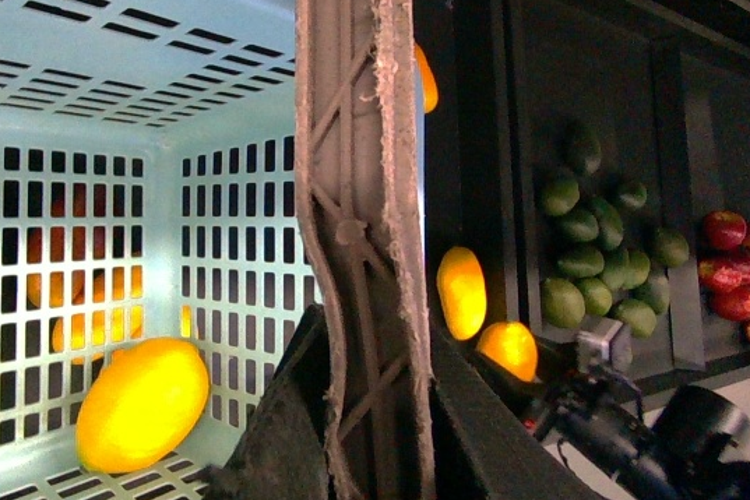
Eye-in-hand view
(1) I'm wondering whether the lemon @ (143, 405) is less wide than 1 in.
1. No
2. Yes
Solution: 1
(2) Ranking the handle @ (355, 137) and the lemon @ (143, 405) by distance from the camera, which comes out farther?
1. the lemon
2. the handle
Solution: 1
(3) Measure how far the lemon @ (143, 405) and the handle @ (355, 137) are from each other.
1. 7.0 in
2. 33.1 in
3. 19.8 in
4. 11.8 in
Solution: 4
